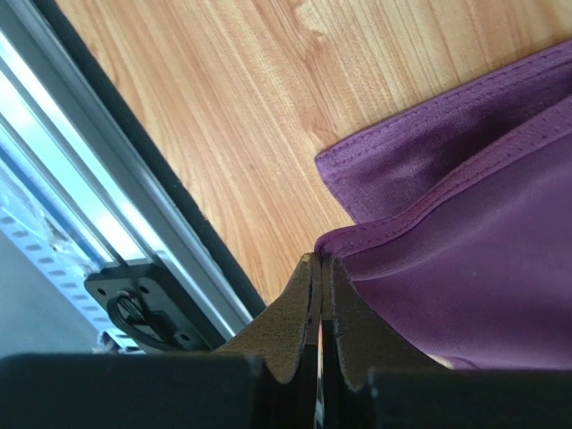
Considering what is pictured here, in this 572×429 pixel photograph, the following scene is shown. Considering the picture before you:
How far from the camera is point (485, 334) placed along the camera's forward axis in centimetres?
18.8

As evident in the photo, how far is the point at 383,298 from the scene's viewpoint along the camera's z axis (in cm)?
19.2

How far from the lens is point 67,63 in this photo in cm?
20.1

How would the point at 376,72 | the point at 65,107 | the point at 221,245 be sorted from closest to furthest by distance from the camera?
the point at 376,72 → the point at 65,107 → the point at 221,245

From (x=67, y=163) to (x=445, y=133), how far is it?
18.1 cm

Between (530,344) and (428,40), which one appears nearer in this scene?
(428,40)

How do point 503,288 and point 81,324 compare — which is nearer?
point 503,288

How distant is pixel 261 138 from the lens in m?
0.179

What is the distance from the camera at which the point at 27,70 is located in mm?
208

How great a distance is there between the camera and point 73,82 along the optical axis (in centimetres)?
20.6

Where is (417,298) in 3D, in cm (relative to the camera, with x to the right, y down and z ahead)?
(5.3, 3.4, 18.9)

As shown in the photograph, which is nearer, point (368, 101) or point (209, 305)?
point (368, 101)

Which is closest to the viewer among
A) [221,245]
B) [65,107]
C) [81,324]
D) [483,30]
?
[483,30]

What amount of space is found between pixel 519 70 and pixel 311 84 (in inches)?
2.48

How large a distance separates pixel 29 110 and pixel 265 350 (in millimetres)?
196

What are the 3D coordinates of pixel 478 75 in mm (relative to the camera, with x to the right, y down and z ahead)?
(53, -38, 129)

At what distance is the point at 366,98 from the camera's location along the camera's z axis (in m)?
0.149

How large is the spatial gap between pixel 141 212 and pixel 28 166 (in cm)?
6.6

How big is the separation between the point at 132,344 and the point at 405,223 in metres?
0.258

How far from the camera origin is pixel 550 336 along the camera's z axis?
17.8 cm

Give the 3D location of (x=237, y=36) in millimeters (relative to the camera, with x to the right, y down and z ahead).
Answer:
(-15, -57, 155)

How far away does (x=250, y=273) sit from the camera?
23.7cm

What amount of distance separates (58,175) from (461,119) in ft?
0.655
